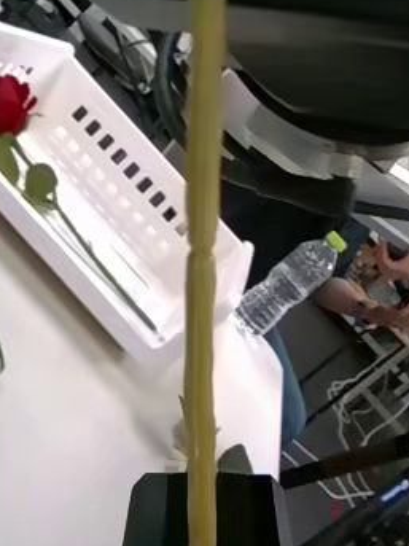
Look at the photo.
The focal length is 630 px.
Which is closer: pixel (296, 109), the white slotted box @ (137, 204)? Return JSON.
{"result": "pixel (296, 109)"}
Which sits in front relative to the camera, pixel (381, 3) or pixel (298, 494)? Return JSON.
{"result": "pixel (381, 3)"}
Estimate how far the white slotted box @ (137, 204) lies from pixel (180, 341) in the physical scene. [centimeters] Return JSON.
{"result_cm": 27.9}
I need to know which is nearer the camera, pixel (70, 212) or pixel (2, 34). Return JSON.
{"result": "pixel (2, 34)"}
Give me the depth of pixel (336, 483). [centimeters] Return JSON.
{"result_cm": 311.7}
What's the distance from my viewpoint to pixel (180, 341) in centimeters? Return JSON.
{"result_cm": 58.9}
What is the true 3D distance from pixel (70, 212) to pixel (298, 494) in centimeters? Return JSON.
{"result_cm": 229.8}
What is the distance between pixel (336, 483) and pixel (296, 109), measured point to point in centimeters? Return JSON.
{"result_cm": 319.1}
